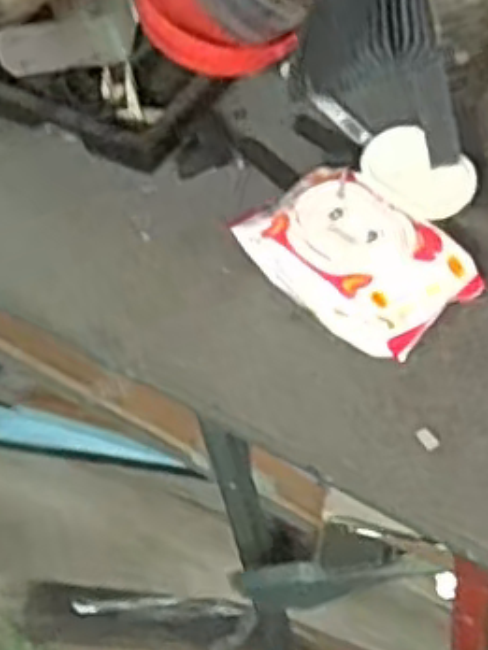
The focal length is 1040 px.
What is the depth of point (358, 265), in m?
0.721
